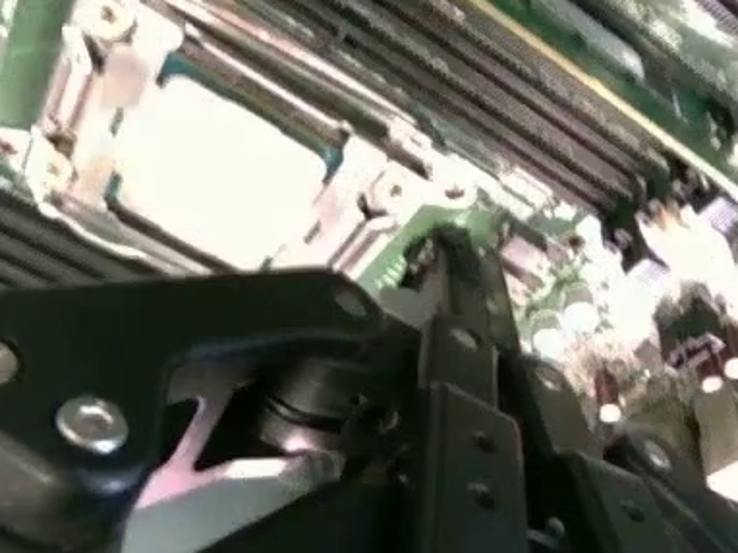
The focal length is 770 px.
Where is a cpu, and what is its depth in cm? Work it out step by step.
Location: (219, 163)
Endpoints: (128, 123), (305, 230)
Apparent size = √((305 - 128)² + (230 - 123)²) = 207 px
Physical size ≈ 4.7 cm
Distance from the camera = focal length × physical size / apparent size = 770 × 4.7 / 207 = 17.5 cm
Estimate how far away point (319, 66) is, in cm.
16.1
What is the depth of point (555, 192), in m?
0.176
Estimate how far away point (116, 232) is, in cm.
19.9
